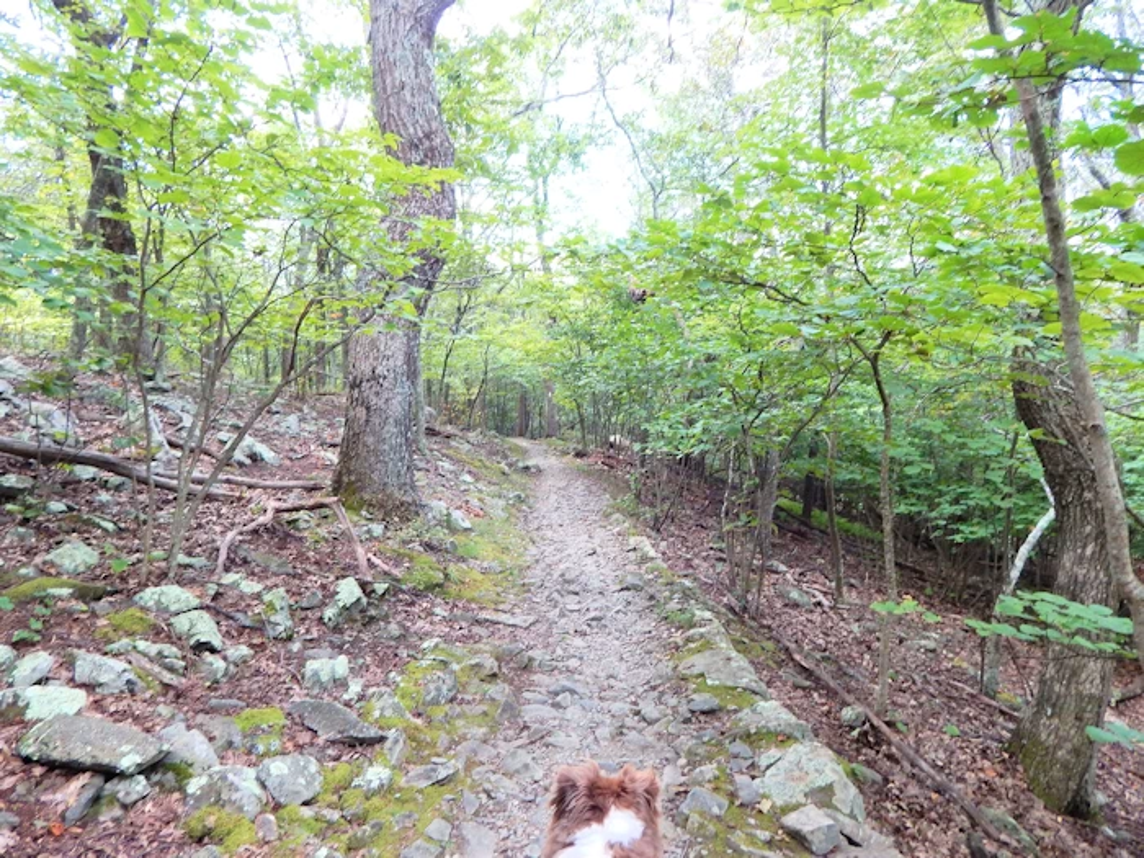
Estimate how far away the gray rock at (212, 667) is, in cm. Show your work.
Edge pixels: (197, 667), (228, 667)
Physical size ≈ 19.4 cm
Apparent size = 228 - 197 = 31 px
Focal length ≈ 550 px
Depth = focal length * physical size / apparent size = 550 * 19.4 / 31 = 344.2 cm
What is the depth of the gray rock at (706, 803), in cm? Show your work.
Edge pixels: (681, 803), (728, 806)
Physical size ≈ 27.9 cm
Apparent size = sqrt((728 - 681)^2 + (806 - 803)^2) = 47 px
Depth = focal length * physical size / apparent size = 550 * 27.9 / 47 = 326.5 cm
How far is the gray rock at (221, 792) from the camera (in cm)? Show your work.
Edge pixels: (185, 786), (267, 796)
Physical size ≈ 39.4 cm
Apparent size = sqrt((267 - 185)^2 + (796 - 786)^2) = 83 px
Depth = focal length * physical size / apparent size = 550 * 39.4 / 83 = 261.1 cm
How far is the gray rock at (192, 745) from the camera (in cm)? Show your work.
Edge pixels: (162, 762), (218, 762)
Physical size ≈ 28.1 cm
Apparent size = 218 - 162 = 56 px
Depth = focal length * physical size / apparent size = 550 * 28.1 / 56 = 276.0 cm
